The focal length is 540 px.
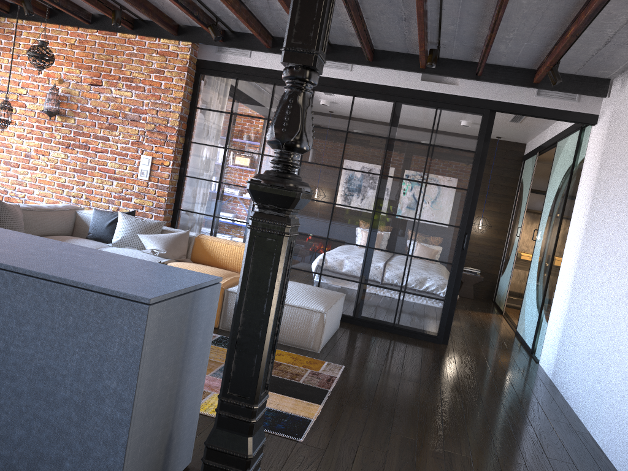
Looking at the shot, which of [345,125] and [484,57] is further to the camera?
[345,125]

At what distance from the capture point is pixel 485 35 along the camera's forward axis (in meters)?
4.30

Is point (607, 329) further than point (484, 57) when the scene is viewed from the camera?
No

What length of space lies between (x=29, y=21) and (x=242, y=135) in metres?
2.77

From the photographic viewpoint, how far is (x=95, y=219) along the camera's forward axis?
5.47m

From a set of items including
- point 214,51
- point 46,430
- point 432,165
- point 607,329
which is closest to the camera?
point 46,430

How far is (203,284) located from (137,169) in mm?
4143

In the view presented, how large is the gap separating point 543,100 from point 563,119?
0.27m

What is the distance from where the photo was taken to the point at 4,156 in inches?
245

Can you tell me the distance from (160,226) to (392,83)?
2726 millimetres

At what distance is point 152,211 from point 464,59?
11.5 ft

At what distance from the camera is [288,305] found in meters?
4.43

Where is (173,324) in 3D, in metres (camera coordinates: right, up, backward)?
(-0.49, -0.30, -1.91)

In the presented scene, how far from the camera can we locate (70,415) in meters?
1.79

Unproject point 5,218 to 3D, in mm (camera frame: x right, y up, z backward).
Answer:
(-2525, 167, -4447)

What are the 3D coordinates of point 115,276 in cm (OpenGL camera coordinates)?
(-71, -13, -194)

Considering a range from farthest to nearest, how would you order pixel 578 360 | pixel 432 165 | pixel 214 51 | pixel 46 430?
pixel 214 51 → pixel 432 165 → pixel 578 360 → pixel 46 430

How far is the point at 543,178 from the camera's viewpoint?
915 cm

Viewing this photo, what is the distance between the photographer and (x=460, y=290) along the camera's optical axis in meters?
9.13

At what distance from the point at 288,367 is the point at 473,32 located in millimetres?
2949

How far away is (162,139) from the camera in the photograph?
19.0 feet

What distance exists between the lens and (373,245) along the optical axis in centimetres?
558

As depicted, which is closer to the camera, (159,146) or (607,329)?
(607,329)
